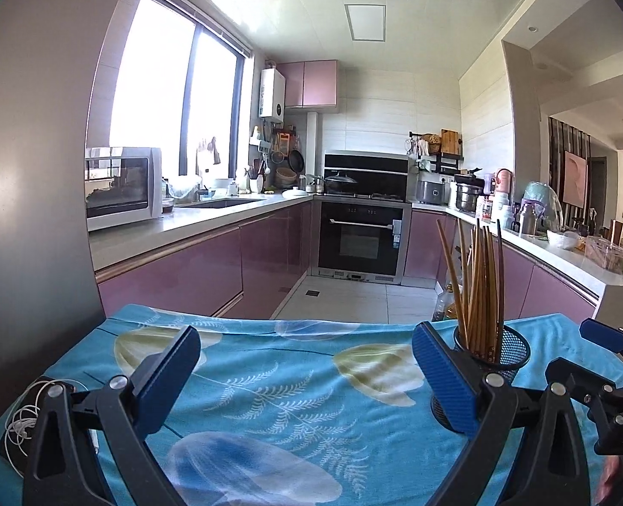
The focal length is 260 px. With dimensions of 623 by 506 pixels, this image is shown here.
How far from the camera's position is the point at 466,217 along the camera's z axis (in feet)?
5.271

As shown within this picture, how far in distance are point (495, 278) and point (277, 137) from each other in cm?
276.1

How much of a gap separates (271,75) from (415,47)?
142.1 centimetres

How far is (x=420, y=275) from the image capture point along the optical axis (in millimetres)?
2364

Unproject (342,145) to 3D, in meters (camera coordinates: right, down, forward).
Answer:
(0.355, -1.200, 2.754)

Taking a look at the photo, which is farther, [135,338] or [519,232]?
[519,232]

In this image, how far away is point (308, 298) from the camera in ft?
6.976

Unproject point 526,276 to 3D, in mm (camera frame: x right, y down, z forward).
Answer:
(896, 97, 821)

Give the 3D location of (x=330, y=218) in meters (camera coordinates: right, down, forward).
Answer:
(0.173, -0.317, 2.428)

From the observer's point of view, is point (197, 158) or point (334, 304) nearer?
point (197, 158)

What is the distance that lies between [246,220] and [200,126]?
1.124 m

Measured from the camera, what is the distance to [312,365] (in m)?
0.314

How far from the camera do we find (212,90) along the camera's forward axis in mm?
1752

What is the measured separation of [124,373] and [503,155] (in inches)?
89.43

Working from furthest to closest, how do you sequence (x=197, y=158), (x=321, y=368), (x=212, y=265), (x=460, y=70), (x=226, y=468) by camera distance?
(x=460, y=70)
(x=197, y=158)
(x=212, y=265)
(x=321, y=368)
(x=226, y=468)

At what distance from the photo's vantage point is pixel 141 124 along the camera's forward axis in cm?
113.1

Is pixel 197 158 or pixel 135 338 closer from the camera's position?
pixel 135 338

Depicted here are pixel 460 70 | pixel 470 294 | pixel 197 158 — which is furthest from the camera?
pixel 460 70

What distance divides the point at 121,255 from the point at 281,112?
96.53 inches

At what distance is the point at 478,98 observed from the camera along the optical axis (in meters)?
1.794

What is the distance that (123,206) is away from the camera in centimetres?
65.8

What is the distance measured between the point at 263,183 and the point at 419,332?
8.197 feet

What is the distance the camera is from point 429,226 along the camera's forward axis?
221.4 cm
